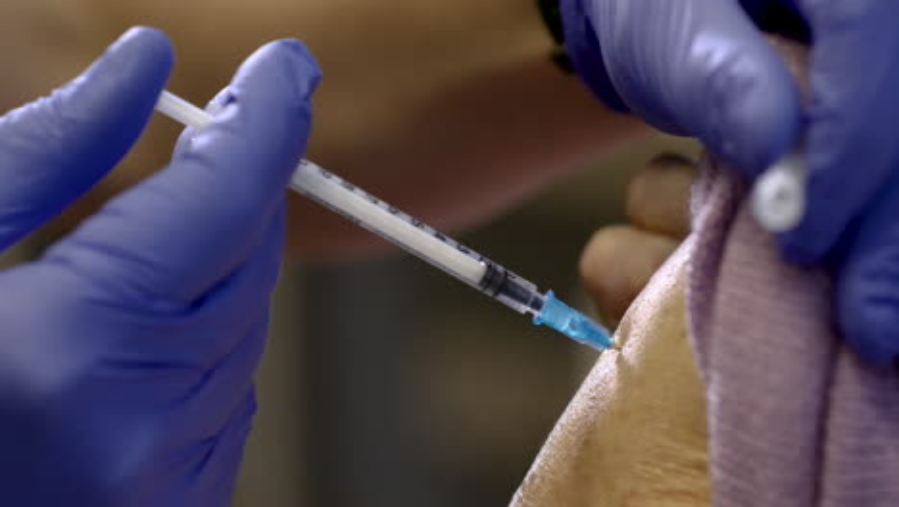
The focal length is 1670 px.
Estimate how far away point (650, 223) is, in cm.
37.0
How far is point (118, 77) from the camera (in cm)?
32.0
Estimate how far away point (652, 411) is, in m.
0.315
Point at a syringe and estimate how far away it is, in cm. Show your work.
Location: (421, 241)
Edges: (160, 98), (613, 344)
Size in the image = sqrt((613 - 160)^2 + (344 - 98)^2) = 515 px
True size ≈ 10.6 cm
Depth = focal length * true size / size in the image = 1670 * 10.6 / 515 = 34.4 cm
